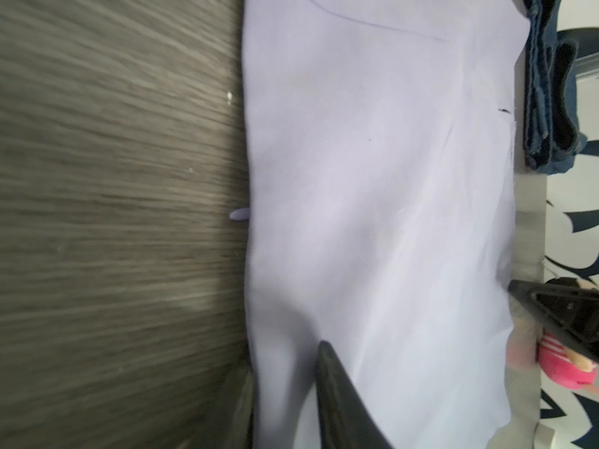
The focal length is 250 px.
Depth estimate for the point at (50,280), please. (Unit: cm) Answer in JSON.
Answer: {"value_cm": 5.9}
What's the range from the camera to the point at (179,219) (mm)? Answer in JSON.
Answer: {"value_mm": 78}
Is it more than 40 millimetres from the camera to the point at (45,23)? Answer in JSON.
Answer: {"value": true}
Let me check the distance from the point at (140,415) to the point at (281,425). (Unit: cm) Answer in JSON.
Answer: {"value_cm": 4.6}
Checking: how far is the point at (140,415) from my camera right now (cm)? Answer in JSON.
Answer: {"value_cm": 7.4}
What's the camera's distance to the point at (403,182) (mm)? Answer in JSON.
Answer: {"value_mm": 121}
